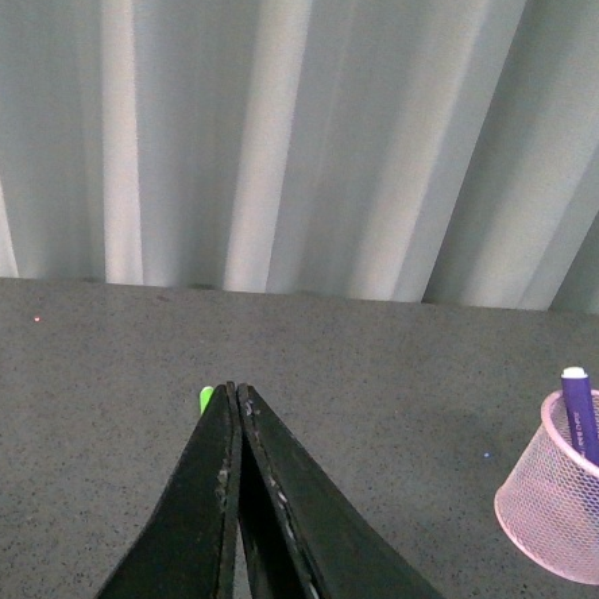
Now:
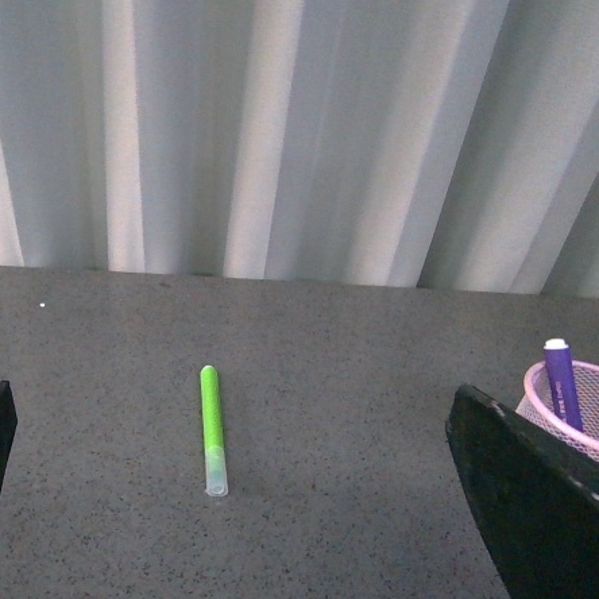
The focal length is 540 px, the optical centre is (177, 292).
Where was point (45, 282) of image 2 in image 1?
[39, 295]
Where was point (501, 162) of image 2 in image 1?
[510, 175]
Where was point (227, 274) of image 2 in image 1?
[227, 287]
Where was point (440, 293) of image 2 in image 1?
[446, 309]
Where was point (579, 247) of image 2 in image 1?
[589, 262]
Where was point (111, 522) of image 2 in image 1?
[106, 558]
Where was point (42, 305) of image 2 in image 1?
[36, 319]
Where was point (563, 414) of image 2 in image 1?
[581, 448]
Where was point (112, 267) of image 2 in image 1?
[109, 279]
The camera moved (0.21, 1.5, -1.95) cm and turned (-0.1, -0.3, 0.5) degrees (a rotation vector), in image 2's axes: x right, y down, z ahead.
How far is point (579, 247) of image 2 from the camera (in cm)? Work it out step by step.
Same point in image 1: (589, 262)
Lens distortion: small
Corrected for the turn = (589, 262) rotated by (0.1, 0.3, -0.5) degrees = (593, 257)
Disparity in x = 593 - 579 = 14 px
Pixels from centre = 593 - 177 = 416 px
Depth = (focal length * move right - pixels from centre * move ahead) / disparity = (540 * 0.21 - 416 * (-1.95)) / 14 = (113.4 - (-811.2)) / 14 = 924.6 / 14 = 66.0 cm
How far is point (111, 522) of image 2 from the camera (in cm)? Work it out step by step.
Same point in image 1: (106, 558)
Lens distortion: small
Corrected for the turn = (106, 558) rotated by (0.1, 0.3, -0.5) degrees = (111, 557)
Disparity in y = 557 - 522 = 35 px
Pixels from centre = 557 - 292 = 265 px
Depth = (focal length * move down - pixels from centre * move ahead) / disparity = (540 * 1.5 - 265 * (-1.95)) / 35 = (810 - (-516.75)) / 35 = 1326.75 / 35 = 37.9 cm
